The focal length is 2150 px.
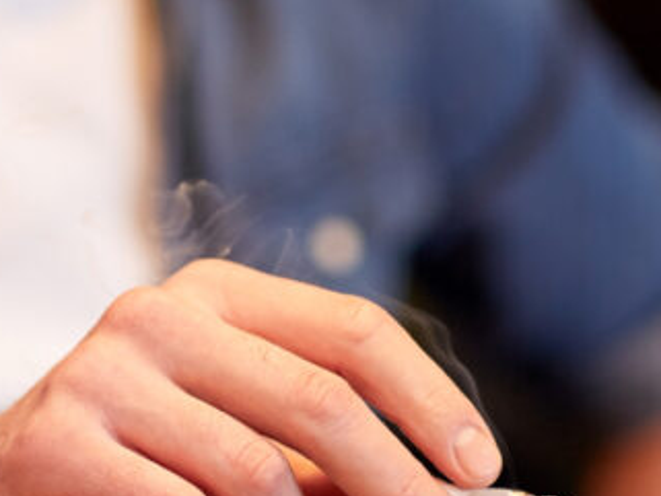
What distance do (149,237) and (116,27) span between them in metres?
0.15

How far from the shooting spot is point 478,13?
5.38 ft

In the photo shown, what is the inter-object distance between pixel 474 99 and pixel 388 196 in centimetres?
14

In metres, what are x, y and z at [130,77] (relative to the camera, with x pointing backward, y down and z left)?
(-1.45, -0.12, 0.14)

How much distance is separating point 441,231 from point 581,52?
184mm

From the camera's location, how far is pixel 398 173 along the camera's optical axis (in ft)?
5.11

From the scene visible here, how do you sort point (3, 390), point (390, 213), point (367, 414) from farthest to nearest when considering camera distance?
point (390, 213), point (3, 390), point (367, 414)

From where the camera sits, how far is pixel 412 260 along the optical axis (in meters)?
1.68

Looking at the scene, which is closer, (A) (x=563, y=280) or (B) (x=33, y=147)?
(B) (x=33, y=147)

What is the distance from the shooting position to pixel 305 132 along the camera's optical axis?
1496mm

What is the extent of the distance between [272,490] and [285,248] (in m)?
0.80

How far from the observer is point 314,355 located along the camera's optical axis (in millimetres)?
678

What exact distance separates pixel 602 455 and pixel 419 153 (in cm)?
28

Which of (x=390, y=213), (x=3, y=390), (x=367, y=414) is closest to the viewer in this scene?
(x=367, y=414)

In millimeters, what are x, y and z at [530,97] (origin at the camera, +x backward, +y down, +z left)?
(-1658, -115, -152)

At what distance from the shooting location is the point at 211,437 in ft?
2.15

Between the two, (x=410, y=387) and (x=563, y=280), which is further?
(x=563, y=280)

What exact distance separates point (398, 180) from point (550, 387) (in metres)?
0.24

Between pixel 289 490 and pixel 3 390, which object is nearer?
pixel 289 490

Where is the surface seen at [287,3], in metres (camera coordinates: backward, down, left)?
(-1.52, -0.17, 0.03)

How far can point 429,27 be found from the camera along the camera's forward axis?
1.62 metres

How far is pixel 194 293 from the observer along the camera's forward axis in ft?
2.24

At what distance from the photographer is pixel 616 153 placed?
66.0 inches
